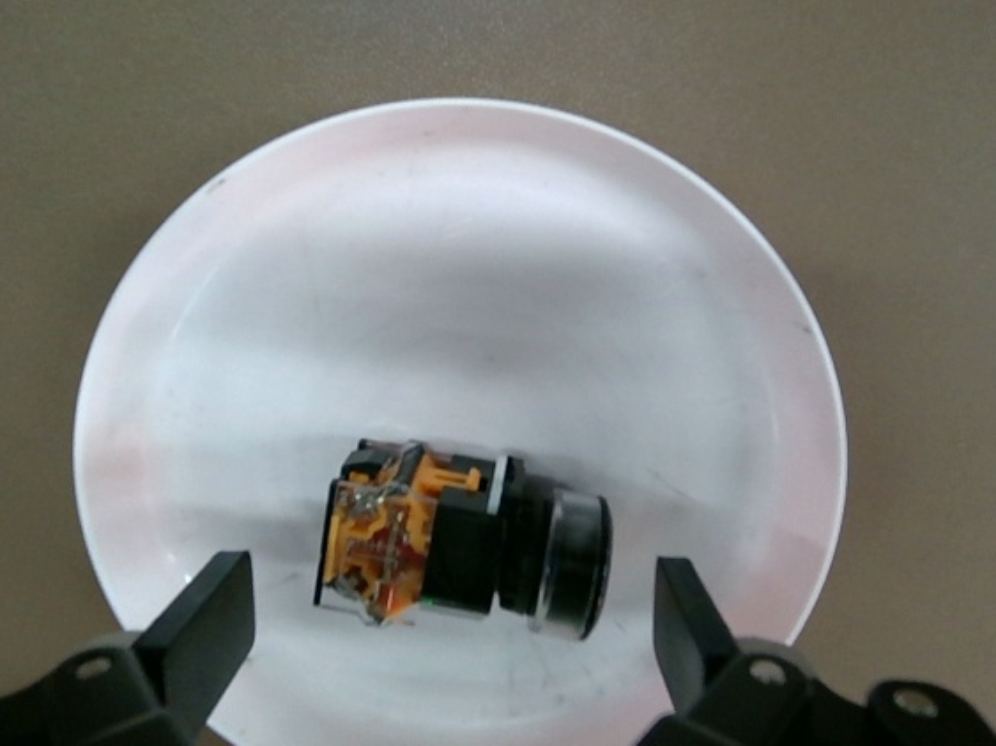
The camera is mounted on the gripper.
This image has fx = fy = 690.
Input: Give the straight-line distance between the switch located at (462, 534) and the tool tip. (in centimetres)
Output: 1.6
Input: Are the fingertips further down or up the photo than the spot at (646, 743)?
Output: up
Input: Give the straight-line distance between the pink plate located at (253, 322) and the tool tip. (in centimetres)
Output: 7.9
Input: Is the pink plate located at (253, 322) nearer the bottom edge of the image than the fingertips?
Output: no
